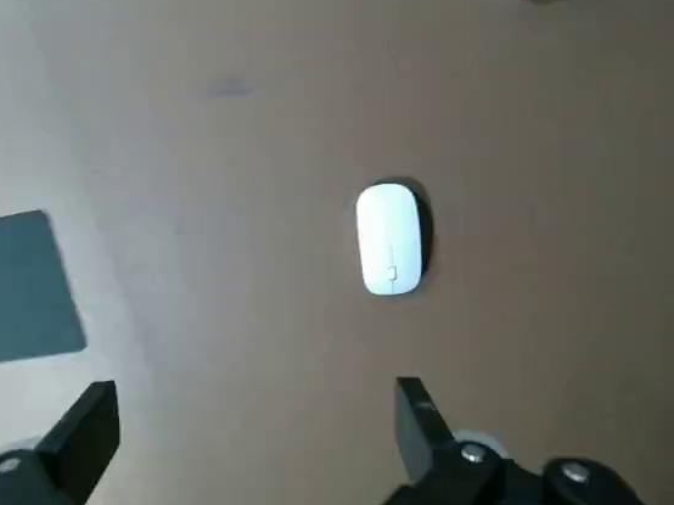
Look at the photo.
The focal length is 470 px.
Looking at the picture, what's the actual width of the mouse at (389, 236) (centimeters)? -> 6.0
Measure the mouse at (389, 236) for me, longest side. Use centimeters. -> 11.4
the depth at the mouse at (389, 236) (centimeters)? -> 45.2
